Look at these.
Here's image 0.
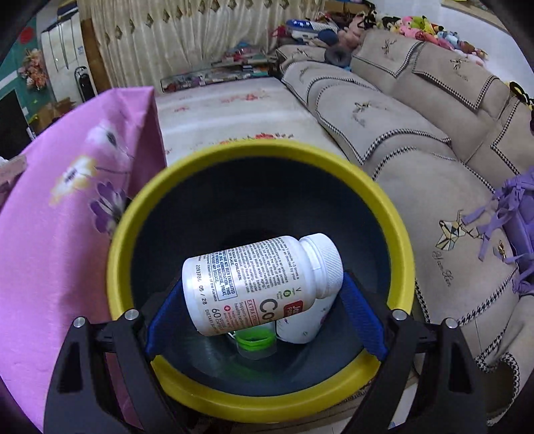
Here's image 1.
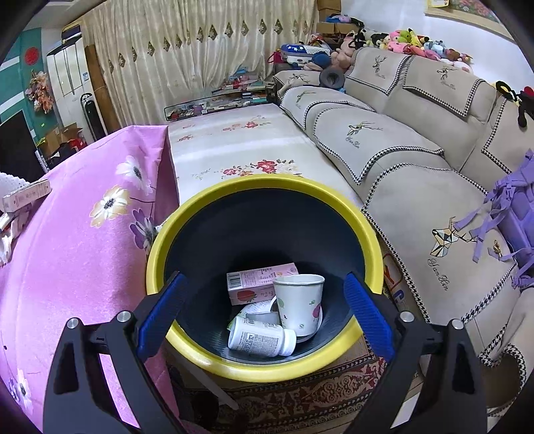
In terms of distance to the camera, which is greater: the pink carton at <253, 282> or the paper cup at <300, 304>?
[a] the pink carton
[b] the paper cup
a
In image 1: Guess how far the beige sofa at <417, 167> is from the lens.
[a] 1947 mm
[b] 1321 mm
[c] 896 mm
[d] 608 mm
d
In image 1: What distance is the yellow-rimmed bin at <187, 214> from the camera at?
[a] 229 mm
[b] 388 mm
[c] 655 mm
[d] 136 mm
a
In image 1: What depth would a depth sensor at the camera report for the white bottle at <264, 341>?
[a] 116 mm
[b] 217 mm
b
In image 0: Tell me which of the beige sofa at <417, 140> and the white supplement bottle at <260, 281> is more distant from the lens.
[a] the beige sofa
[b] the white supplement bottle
a
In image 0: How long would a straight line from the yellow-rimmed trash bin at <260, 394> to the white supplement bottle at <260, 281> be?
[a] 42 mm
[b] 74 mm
b
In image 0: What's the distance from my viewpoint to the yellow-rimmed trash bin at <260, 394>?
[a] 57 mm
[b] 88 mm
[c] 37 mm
b
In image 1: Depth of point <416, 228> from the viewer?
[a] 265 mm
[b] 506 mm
b
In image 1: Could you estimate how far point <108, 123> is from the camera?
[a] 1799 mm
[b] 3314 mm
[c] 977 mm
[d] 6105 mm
a
